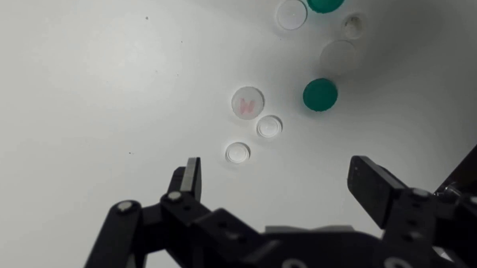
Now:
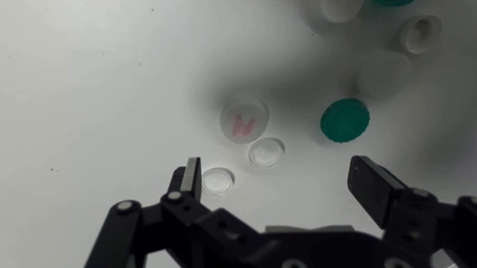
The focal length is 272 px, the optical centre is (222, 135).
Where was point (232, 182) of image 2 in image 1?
[249, 153]
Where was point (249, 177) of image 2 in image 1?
[260, 148]
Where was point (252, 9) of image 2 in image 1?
[239, 31]
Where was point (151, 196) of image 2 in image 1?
hidden
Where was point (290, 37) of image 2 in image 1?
[266, 44]
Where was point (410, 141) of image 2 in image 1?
[380, 105]
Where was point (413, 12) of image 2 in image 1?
[345, 14]
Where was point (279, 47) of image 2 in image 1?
[260, 50]
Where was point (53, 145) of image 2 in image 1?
[129, 135]
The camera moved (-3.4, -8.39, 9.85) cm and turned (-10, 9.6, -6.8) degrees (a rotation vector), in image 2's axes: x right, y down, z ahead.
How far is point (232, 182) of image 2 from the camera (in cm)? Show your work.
Same point in image 1: (249, 153)
Lens distortion: small
Without the rotation = (249, 153) rotated by (10, -9.6, 6.8) degrees = (204, 106)
Parallax in y = 106 - 182 = -76 px
Pixels from centre = 106 - 135 = -29 px
Depth = (focal length * move down - pixels from centre * move ahead) / parallax = (272 * (-8.39) - (-29) * 9.85) / (-76) = (-2282.08 - (-285.65)) / (-76) = -1996.43 / (-76) = 26.3 cm
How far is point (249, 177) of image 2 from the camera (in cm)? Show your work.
Same point in image 1: (260, 148)
Lens distortion: small
Without the rotation = (260, 148) rotated by (10, -9.6, 6.8) degrees = (215, 102)
Parallax in y = 102 - 177 = -75 px
Pixels from centre = 102 - 135 = -33 px
Depth = (focal length * move down - pixels from centre * move ahead) / parallax = (272 * (-8.39) - (-33) * 9.85) / (-75) = (-2282.08 - (-325.05)) / (-75) = -1957.03 / (-75) = 26.1 cm
